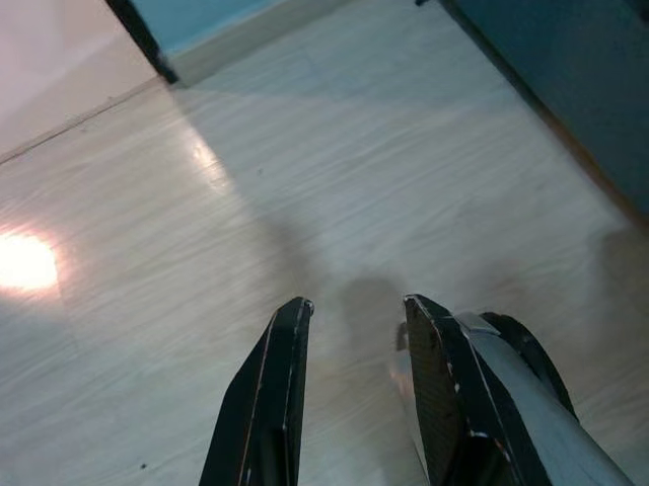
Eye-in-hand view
(1) I'm checking: point (141,219) further than 10 in from the camera?
Solution: yes
(2) I'm checking: point (16,203) further than 58 in from the camera?
Solution: no
(3) I'm checking: point (248,267) further than 11 in from the camera?
Solution: yes
(4) I'm checking: point (573,232) further than 40 in from the camera?
Solution: no
(5) I'm checking: point (383,26) further than 50 in from the camera?
Solution: no
(6) I'm checking: point (308,63) further than 20 in from the camera?
Solution: yes
(7) Is point (101,140) more distant from the camera than 71 in?
Solution: no
(8) Straight-line distance, point (248,267) to point (141,219), in inches?
Solution: 8.5 in
